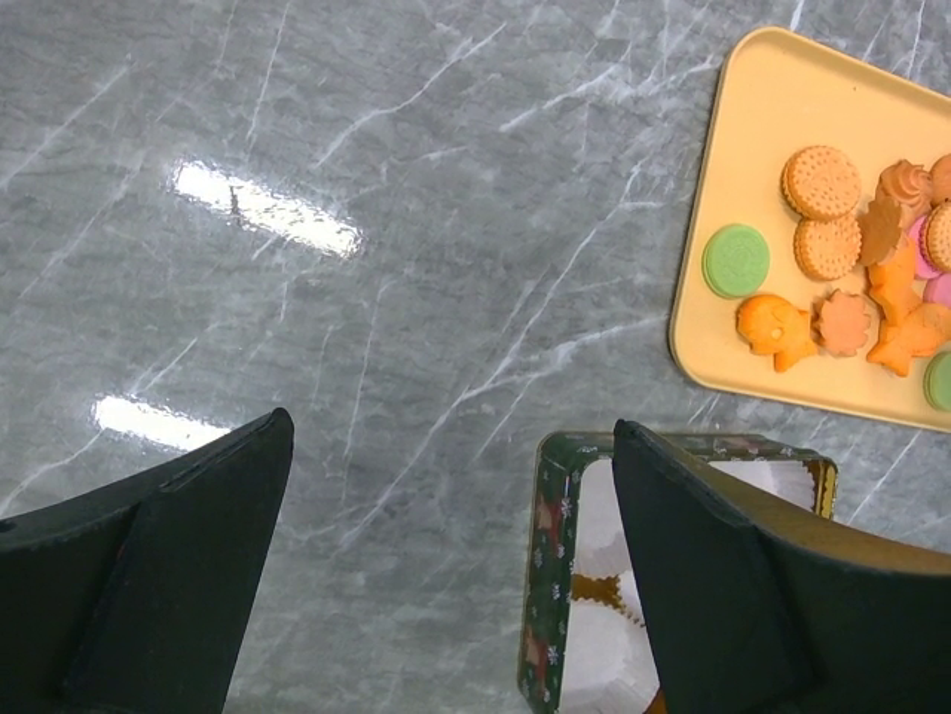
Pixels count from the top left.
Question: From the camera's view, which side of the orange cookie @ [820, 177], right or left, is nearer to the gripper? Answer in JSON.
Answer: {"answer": "left"}

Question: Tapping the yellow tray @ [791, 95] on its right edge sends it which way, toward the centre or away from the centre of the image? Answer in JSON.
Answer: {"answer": "toward the centre"}

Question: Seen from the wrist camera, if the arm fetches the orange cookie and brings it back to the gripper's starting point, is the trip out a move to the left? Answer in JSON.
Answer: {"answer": "no"}

